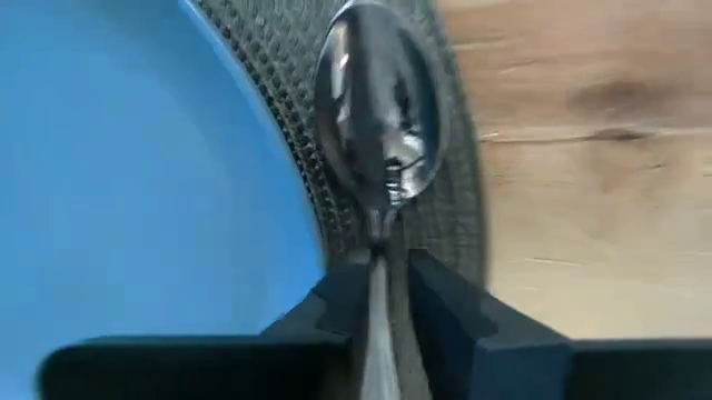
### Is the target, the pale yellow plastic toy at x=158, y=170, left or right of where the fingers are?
Not found.

### Point to a spoon, then give the depth in centimeters.
x=378, y=106, 8.5 cm

